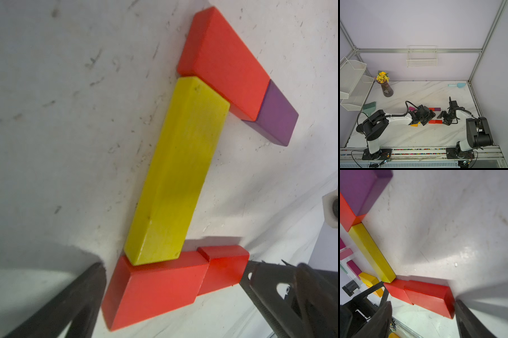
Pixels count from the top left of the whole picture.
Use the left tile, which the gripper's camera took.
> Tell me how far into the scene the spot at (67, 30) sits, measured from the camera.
7cm
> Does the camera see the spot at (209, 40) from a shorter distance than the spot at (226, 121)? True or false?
true
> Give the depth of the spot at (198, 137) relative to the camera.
10cm
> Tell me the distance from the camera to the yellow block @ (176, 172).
9cm
